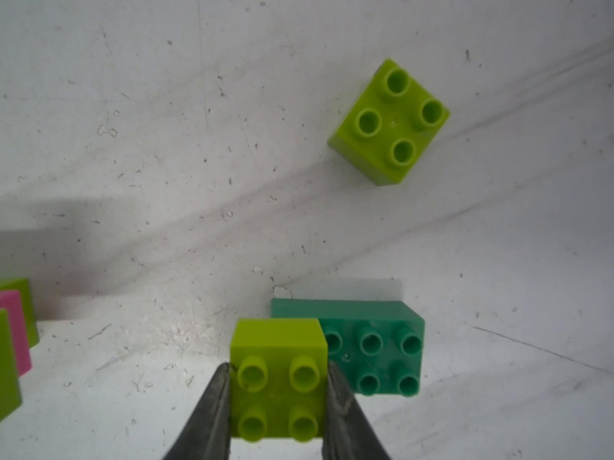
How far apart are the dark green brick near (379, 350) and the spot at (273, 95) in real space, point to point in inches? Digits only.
4.2
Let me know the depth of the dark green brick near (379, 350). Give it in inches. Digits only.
4.1
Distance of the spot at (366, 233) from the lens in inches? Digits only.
4.8
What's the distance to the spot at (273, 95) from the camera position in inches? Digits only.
4.3
